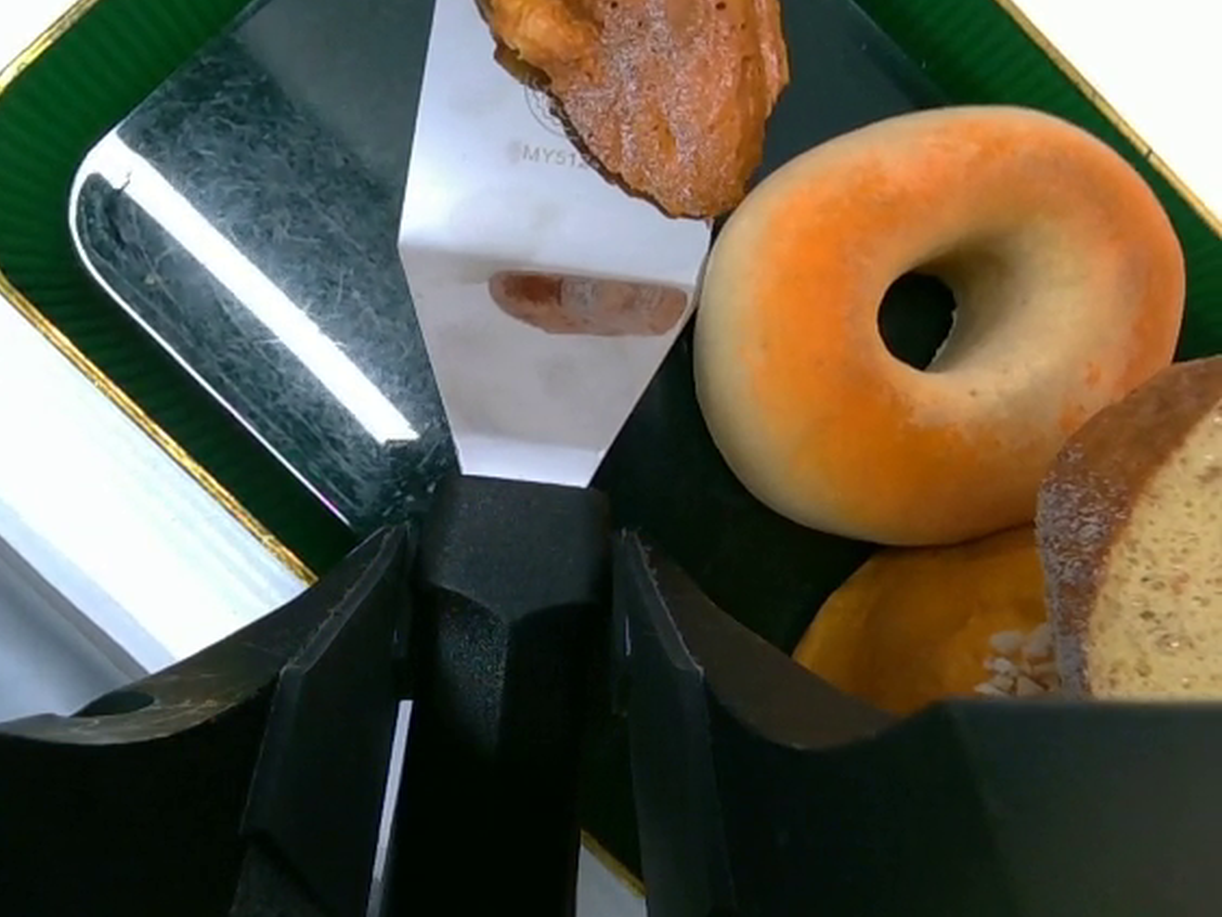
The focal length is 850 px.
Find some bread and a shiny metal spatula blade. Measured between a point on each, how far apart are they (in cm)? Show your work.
Bread: at (1132, 491), depth ≈ 9.0 cm
Shiny metal spatula blade: at (551, 280), depth ≈ 16.0 cm
Offset across the image ≈ 7.1 cm
Depth offset = 16.0 - 9.0 = 7.0 cm
Straight-line distance = sqrt(offset across the image^2 + depth offset^2) = sqrt(7.1^2 + 7.0^2) = 10.0 cm
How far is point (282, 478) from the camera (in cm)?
17.2
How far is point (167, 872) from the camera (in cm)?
5.8
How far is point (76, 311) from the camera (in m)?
0.162
